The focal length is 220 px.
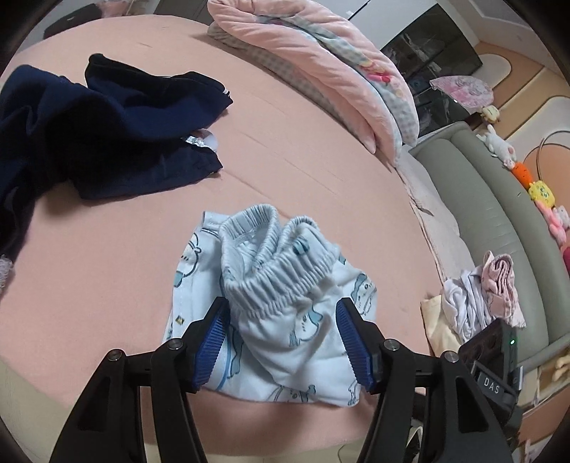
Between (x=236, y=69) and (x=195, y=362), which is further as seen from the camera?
(x=236, y=69)

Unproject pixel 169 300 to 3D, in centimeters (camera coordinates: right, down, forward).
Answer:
(-8.2, 4.2, 14.0)

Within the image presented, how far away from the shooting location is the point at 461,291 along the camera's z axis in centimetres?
30.9

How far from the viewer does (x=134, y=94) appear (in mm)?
139

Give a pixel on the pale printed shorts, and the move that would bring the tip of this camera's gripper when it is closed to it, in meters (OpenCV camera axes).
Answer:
(285, 321), offset (0.002, 0.009, -0.012)

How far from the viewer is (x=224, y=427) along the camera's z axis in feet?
0.36

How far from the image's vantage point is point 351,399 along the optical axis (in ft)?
0.46

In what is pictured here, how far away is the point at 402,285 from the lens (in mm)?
359

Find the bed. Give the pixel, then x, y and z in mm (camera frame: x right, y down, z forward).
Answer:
[303,150], at (41, -178, 389)

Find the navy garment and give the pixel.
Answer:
[107,132]

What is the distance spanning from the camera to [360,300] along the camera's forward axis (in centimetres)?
16.6

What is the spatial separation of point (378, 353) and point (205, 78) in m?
0.34

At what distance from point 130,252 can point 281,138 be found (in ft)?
1.05

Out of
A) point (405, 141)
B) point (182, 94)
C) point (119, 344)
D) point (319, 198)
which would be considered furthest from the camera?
point (405, 141)

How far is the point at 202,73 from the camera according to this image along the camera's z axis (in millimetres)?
352

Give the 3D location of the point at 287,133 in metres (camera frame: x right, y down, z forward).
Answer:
(0.011, -0.216, 0.391)

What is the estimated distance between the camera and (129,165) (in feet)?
0.50

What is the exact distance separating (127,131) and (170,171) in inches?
2.69

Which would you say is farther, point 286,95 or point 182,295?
point 286,95

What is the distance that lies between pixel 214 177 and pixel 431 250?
70.6 cm
